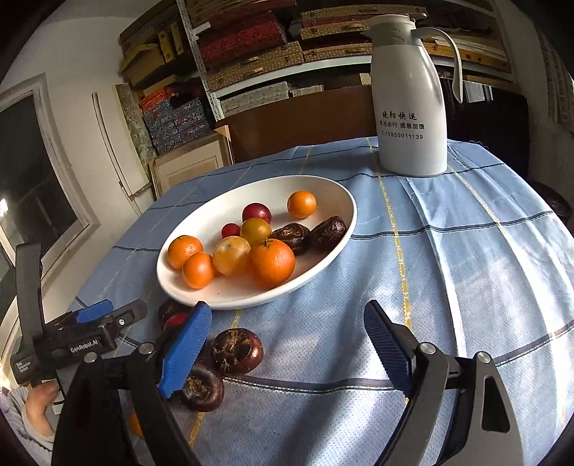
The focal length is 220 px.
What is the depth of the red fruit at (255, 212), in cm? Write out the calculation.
Actual size: about 3.7 cm
Opposite edges: (242, 211), (271, 214)
Apparent size = sqrt((271 - 242)^2 + (214 - 211)^2) = 29 px
Distance from the camera = focal length * actual size / apparent size = 220 * 3.7 / 29 = 28.1 cm
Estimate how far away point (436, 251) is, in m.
0.194
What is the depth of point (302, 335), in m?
0.170
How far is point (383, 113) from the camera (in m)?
0.302
